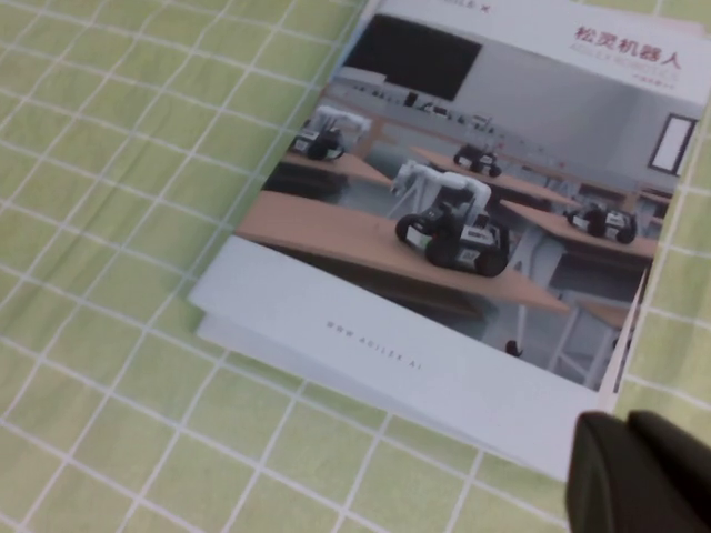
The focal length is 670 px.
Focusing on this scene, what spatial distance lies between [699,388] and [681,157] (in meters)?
0.136

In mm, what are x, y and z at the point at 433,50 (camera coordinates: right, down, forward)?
(53, -150, 441)

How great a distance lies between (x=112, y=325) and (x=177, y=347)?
42 millimetres

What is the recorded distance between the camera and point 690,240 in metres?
0.371

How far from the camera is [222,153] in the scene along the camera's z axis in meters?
0.430

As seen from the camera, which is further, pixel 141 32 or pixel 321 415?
pixel 141 32

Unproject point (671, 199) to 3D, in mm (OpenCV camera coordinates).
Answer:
(179, -46, 382)

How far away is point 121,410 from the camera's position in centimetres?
36.6

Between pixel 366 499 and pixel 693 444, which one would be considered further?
pixel 366 499

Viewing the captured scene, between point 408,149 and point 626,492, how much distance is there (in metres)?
0.334

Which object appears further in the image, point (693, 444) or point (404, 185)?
point (404, 185)

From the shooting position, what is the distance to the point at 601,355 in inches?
13.35

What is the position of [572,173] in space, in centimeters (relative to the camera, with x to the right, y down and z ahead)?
(12.7, -6.2, 39.0)

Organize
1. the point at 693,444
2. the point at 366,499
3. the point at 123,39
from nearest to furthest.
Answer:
the point at 693,444
the point at 366,499
the point at 123,39

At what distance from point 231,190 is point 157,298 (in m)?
0.081

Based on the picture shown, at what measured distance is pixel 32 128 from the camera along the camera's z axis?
0.454 metres

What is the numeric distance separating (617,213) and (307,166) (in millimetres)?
180

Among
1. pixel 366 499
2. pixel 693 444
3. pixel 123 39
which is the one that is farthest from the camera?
pixel 123 39

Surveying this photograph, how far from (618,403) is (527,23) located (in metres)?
0.254

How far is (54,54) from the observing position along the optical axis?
0.478 meters

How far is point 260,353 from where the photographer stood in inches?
14.29

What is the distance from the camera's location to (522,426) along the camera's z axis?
12.90 inches

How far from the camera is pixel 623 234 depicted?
369 mm
